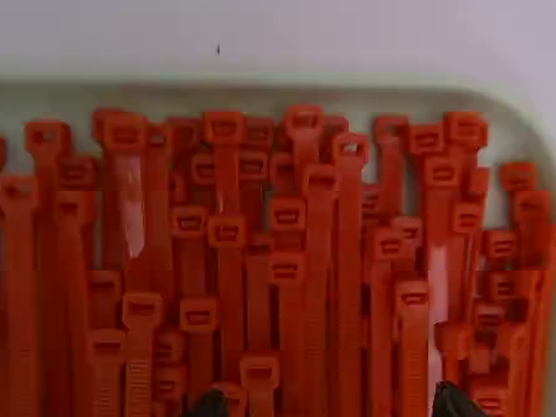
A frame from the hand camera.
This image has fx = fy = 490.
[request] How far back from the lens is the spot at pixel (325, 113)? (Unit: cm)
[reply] 13.4 cm or so.
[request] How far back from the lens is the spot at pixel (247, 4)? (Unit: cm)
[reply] 14.0 cm or so.
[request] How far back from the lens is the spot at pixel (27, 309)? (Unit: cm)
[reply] 12.3 cm or so.
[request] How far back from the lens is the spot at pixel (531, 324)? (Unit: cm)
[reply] 12.8 cm or so.
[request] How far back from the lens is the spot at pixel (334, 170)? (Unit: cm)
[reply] 12.3 cm or so.
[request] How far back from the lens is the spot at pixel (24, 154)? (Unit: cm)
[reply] 12.9 cm or so.
